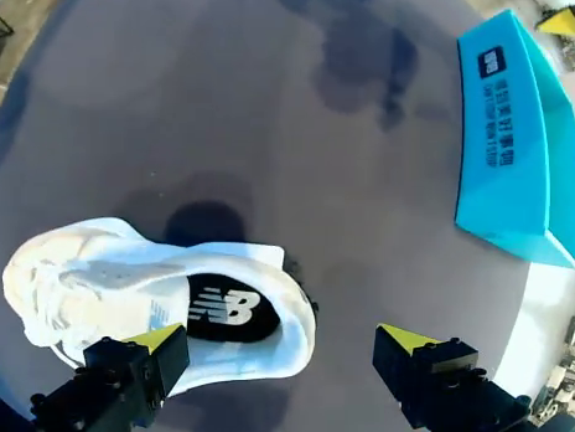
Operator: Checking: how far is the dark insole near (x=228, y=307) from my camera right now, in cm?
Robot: 18.9 cm
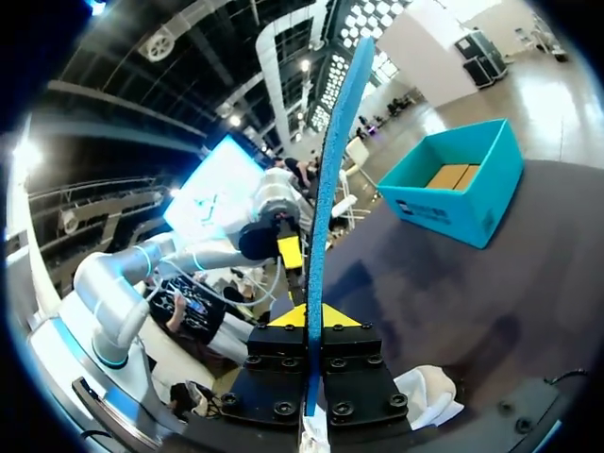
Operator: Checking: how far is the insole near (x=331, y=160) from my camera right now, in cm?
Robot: 6.9 cm
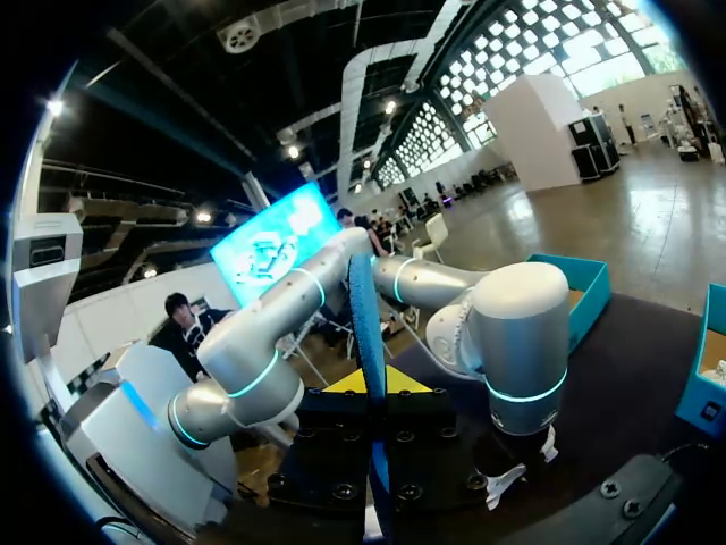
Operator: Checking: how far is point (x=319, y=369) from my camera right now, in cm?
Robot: 308.8 cm
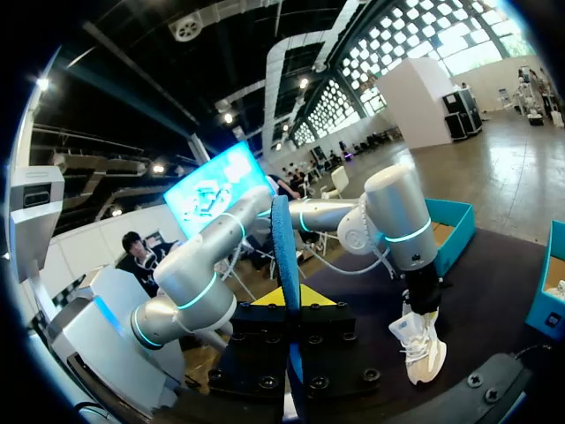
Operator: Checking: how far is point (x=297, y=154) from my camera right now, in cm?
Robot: 682.4 cm
